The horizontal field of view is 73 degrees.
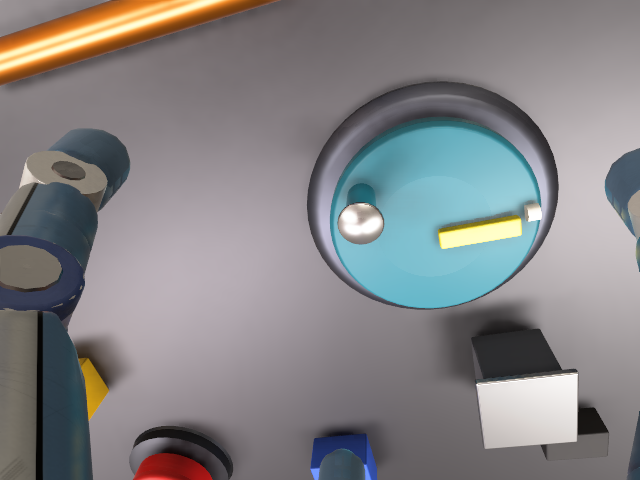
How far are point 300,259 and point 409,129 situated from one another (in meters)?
0.148

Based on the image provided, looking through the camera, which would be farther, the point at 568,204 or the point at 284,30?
the point at 568,204

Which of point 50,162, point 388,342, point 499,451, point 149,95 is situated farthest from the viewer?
point 499,451

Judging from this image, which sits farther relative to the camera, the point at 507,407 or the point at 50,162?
the point at 507,407

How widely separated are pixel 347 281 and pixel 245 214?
0.335 feet

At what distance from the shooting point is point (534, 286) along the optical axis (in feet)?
1.194

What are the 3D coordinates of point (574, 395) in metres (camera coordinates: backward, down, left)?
(-0.336, 0.121, -0.199)

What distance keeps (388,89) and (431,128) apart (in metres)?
0.047

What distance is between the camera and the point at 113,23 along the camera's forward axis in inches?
10.70

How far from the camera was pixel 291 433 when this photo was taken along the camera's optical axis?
48.1 cm

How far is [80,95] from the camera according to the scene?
323 millimetres

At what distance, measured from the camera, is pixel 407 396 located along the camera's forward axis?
0.438 metres

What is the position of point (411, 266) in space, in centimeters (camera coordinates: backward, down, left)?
(-32.3, 2.0, -6.9)

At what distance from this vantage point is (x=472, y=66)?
11.38 inches

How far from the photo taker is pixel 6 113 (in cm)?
33.6

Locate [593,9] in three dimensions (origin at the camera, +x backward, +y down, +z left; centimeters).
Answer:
(-26.8, -14.3, -17.0)

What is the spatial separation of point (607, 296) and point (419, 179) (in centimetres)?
20.8

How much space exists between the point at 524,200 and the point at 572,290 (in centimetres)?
12.2

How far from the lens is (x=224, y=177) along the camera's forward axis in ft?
1.128

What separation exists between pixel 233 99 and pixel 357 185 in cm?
11.2

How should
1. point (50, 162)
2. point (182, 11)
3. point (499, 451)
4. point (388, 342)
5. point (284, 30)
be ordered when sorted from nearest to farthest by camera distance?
point (50, 162)
point (182, 11)
point (284, 30)
point (388, 342)
point (499, 451)

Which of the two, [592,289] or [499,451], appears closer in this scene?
[592,289]

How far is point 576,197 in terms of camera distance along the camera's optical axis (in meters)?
0.325
